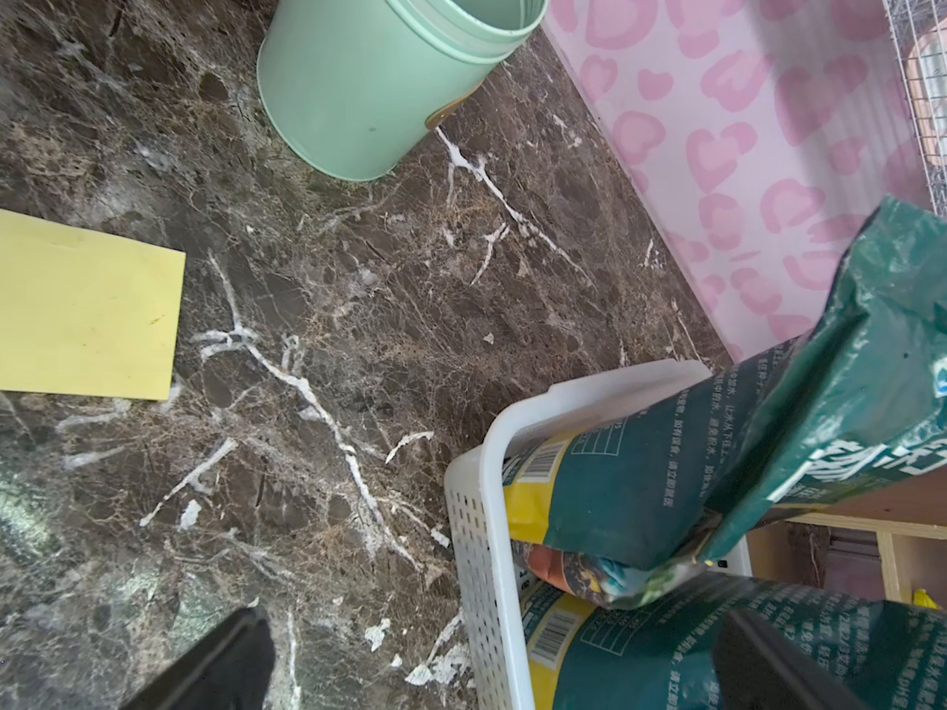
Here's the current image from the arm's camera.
Work out how much the end effector should move sideways and vertically to point at the mint-green cup located at [379, 47]. [millimetres]
Answer: 55 mm left and 113 mm up
Work out how much the end effector should move sideways and vertically to point at the yellow sticky note located at [74, 294]. [millimetres]
Answer: 206 mm left and 12 mm up
Straight-line distance, gripper fingertips to the white basket located at [581, 403]? [millimetres]
Answer: 208 mm
